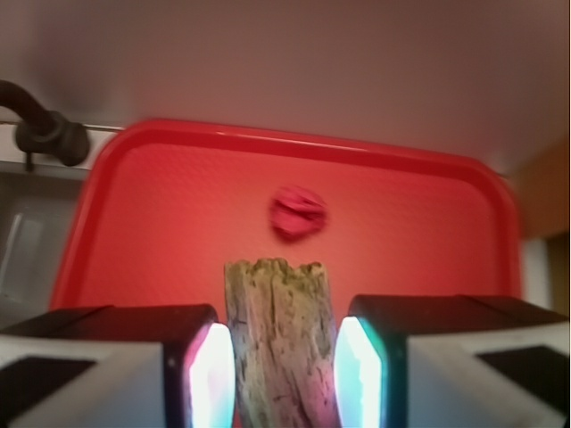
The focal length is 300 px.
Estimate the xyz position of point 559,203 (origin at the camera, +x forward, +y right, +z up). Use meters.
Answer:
(0.246, 0.267, 0.013)

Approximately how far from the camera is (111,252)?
29.1 cm

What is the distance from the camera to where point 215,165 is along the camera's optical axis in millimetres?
318

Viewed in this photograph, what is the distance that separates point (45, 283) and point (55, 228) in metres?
0.059

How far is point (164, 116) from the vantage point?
0.328 metres

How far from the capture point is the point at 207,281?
285 millimetres

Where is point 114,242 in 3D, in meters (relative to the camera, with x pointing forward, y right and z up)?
(0.294, -0.159, -0.025)

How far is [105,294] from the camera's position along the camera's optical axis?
0.916 ft

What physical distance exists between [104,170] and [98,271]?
0.106 m

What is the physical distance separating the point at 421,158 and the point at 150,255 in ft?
0.980

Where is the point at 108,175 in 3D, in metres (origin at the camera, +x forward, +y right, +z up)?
(0.310, -0.175, 0.046)

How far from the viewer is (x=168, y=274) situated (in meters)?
0.286

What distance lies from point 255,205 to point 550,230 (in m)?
0.286

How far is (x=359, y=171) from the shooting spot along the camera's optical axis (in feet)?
1.037

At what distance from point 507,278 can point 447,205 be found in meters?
0.094

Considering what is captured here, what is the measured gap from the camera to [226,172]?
0.316 m

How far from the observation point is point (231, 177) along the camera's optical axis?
0.314m

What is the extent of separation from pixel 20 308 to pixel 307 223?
1.031 feet
